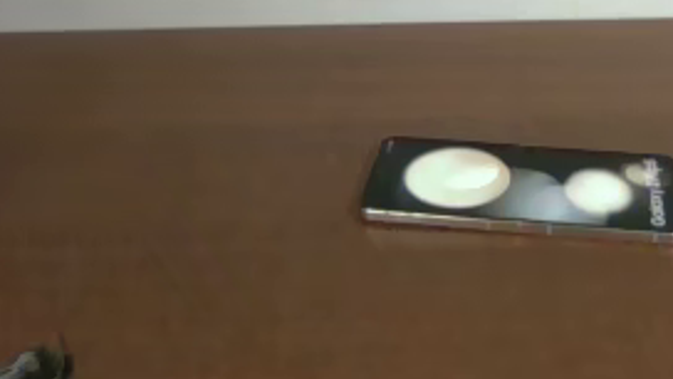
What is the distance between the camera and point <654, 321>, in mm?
340 millimeters

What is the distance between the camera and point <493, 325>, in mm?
352 millimeters

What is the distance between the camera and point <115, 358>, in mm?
364 millimeters

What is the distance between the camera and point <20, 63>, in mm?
623 millimeters

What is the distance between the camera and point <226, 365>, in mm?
353 millimeters

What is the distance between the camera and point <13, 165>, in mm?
506 millimeters

